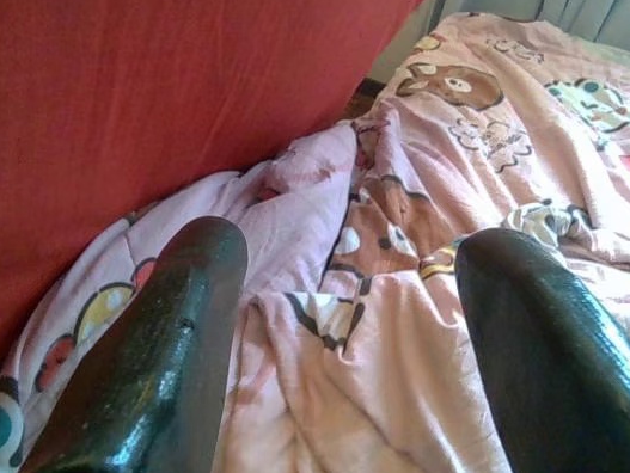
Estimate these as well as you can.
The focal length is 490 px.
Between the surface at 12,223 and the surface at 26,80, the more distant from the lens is the surface at 12,223.
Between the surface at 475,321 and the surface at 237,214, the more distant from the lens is the surface at 237,214.
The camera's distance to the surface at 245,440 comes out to 13.4 inches.
